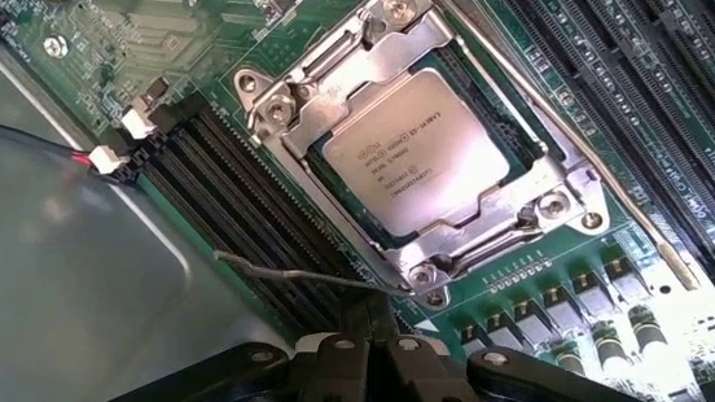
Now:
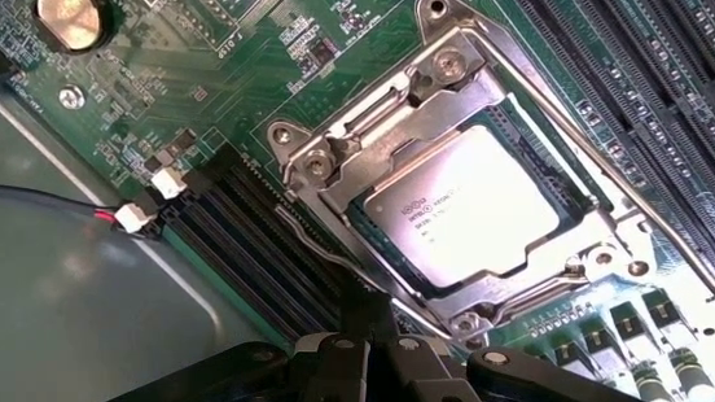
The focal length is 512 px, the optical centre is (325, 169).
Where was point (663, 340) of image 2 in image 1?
[620, 298]
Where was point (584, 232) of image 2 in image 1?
[535, 180]
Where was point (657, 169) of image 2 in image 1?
[605, 116]
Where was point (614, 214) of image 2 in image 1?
[566, 164]
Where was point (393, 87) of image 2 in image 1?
[347, 30]
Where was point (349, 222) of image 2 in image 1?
[309, 167]
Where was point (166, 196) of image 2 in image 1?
[135, 137]
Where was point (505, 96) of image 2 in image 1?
[453, 39]
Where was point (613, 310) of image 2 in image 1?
[569, 265]
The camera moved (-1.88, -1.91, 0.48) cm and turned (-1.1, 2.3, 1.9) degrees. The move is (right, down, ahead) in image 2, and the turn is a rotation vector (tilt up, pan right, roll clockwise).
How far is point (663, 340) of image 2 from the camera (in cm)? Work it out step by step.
In image 1: (620, 298)
Lens distortion: small
Without the rotation = (620, 298) rotated by (1.1, -2.3, -1.9) degrees = (596, 276)
Parallax in x = 596 - 663 = -67 px
Pixels from centre = 596 - 325 = 271 px
Depth = (focal length * move right - pixels from centre * move ahead) / parallax = (512 * (-1.88) - 271 * 0.48) / (-67) = (-962.56 - 130.08) / (-67) = -1092.64 / (-67) = 16.3 cm
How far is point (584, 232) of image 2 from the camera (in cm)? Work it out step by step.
In image 1: (535, 180)
Lens distortion: small
Without the rotation = (535, 180) rotated by (1.1, -2.3, -1.9) degrees = (511, 164)
Parallax in x = 511 - 584 = -73 px
Pixels from centre = 511 - 325 = 186 px
Depth = (focal length * move right - pixels from centre * move ahead) / parallax = (512 * (-1.88) - 186 * 0.48) / (-73) = (-962.56 - 89.28) / (-73) = -1051.84 / (-73) = 14.4 cm
